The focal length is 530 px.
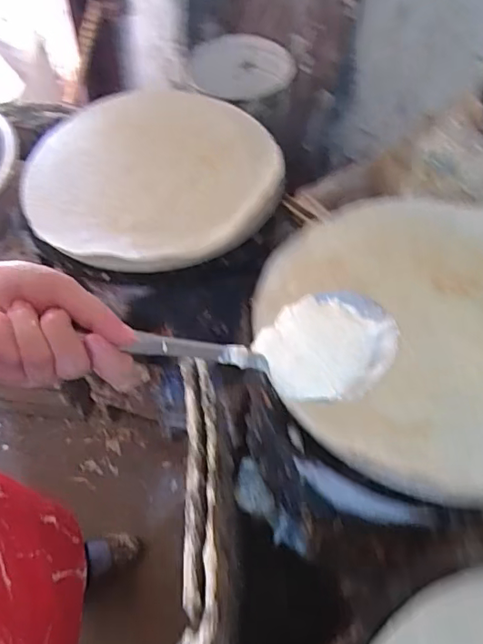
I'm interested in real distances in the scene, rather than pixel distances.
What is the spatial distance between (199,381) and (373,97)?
4.482ft

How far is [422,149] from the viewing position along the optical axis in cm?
88.2

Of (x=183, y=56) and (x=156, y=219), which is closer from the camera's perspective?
(x=156, y=219)

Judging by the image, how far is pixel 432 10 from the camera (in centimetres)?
147.6

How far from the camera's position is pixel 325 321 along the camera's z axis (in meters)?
0.422

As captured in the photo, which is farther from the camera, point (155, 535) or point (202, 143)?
point (155, 535)

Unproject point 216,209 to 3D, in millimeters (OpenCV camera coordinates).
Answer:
(-37, -159, 744)

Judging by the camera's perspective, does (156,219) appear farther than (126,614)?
No

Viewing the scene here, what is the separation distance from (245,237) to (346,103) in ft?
4.106

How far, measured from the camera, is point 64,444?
1438mm

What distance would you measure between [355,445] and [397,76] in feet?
4.735

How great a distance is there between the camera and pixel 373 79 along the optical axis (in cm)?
167.3

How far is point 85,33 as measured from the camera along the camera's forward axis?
182.9cm

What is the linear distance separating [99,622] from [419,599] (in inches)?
39.31

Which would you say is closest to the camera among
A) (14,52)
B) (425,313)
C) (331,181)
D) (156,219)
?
(425,313)

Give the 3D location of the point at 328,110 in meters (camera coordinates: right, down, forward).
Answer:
(0.279, -0.696, 1.781)

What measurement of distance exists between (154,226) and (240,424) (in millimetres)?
560

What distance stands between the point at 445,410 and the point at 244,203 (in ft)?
1.204

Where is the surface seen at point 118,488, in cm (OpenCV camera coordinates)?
(-33.1, 44.3, 140.3)

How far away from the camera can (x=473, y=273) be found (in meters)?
0.667

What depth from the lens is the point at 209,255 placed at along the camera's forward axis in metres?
0.695

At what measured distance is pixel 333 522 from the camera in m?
0.721

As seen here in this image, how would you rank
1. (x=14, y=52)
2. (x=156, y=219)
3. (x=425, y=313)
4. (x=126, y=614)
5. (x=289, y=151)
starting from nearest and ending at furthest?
(x=425, y=313) < (x=156, y=219) < (x=126, y=614) < (x=14, y=52) < (x=289, y=151)
